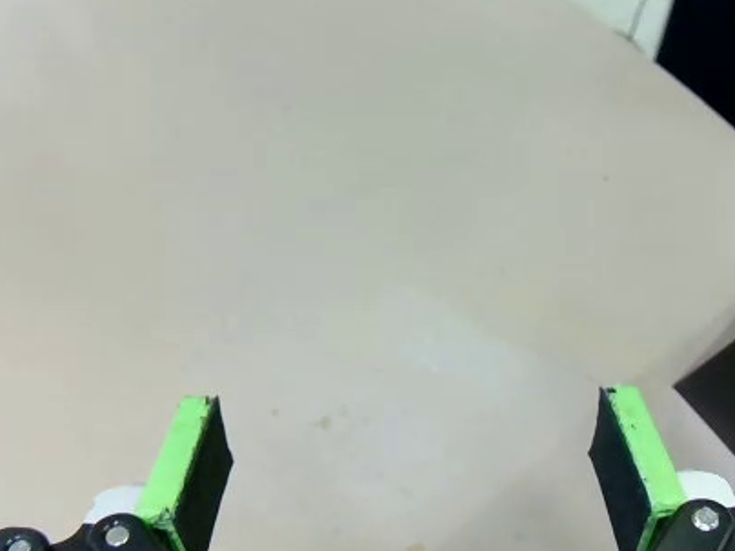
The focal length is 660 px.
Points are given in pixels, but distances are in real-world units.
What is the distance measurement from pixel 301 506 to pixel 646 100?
31.5 cm

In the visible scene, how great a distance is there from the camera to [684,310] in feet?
1.087

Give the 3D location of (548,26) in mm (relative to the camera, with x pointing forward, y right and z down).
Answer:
(414, 122, -167)

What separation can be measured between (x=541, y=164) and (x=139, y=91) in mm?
268

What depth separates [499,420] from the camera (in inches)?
12.56

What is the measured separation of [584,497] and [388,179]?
20.4cm

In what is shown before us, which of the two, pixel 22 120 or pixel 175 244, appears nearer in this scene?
pixel 175 244

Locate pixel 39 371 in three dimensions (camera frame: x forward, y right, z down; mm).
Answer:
(349, -189, 57)

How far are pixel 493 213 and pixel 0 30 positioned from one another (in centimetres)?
42.4

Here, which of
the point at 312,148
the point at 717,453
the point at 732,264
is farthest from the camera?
the point at 312,148

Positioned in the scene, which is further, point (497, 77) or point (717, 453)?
point (497, 77)

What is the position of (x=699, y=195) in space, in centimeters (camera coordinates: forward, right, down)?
(35.7, 19.6, -4.6)

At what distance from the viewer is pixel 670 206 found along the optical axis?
1.168ft

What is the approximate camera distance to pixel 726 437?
297 mm

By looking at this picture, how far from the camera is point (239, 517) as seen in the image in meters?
0.311

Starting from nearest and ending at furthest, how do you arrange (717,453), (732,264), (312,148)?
1. (717,453)
2. (732,264)
3. (312,148)

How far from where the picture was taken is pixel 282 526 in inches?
12.12

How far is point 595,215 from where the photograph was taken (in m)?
0.358

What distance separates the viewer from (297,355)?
341mm

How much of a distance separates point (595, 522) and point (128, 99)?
383 mm

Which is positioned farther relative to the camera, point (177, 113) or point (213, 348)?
point (177, 113)

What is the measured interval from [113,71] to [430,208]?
248mm

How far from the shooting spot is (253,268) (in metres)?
0.363
